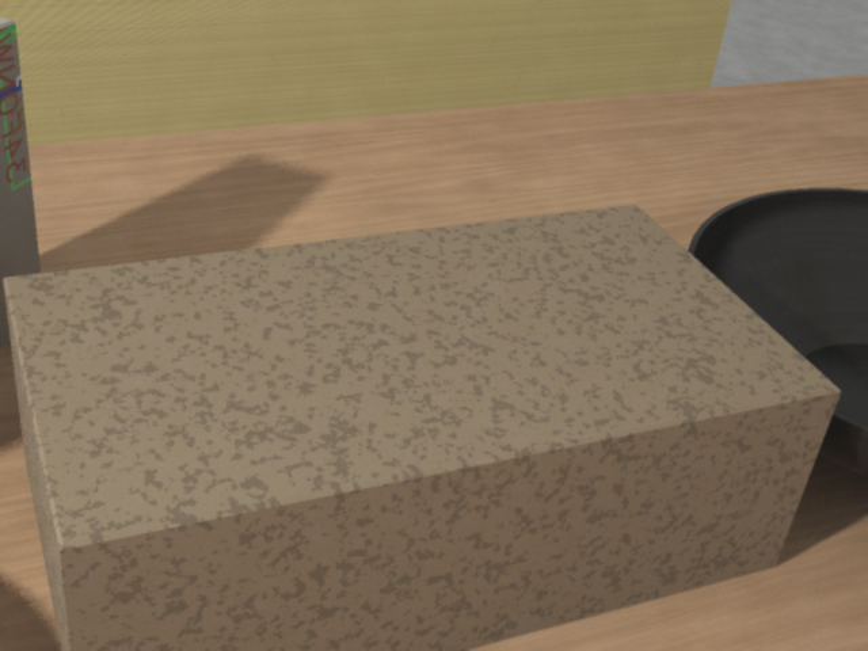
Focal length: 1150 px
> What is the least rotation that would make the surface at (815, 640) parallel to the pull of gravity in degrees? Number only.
90
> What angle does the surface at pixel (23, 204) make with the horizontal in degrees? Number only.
90
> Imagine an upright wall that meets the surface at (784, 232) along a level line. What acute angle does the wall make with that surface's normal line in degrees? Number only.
55
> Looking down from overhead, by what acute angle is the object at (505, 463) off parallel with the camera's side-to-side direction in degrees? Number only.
23
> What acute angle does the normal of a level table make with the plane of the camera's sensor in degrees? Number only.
34
